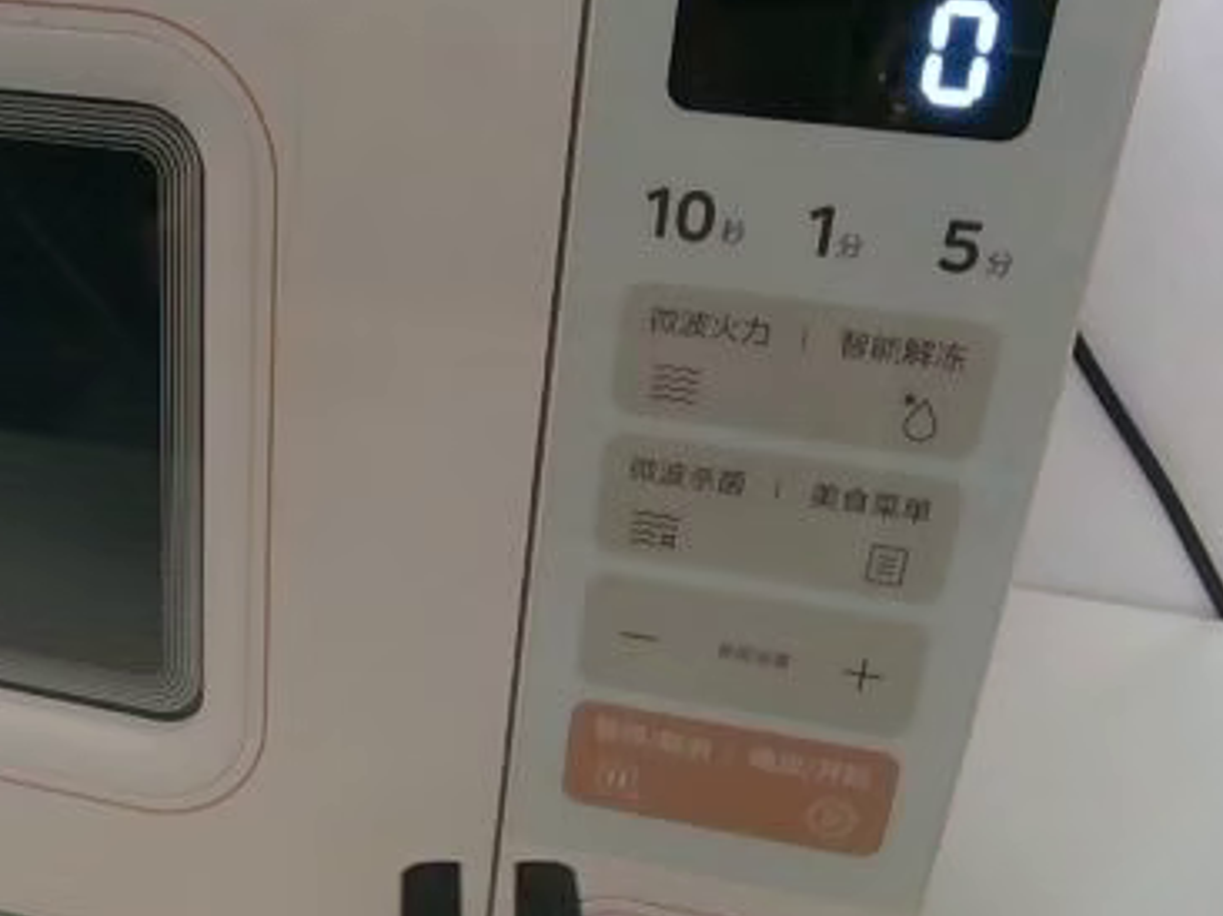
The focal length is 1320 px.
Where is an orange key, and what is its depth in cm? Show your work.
Pixel: (733, 777)
Edge pixels: (565, 748), (890, 808)
Size in pixels = √((890 − 565)² + (808 − 748)²) = 330 px
True size ≈ 5.9 cm
Distance = focal length × true size ÷ size in pixels = 1320 × 5.9 ÷ 330 = 23.6 cm
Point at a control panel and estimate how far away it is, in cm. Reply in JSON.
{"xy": [827, 479], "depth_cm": 21.5}
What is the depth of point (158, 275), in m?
0.235
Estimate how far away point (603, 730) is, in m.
0.243
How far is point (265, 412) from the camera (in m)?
0.238
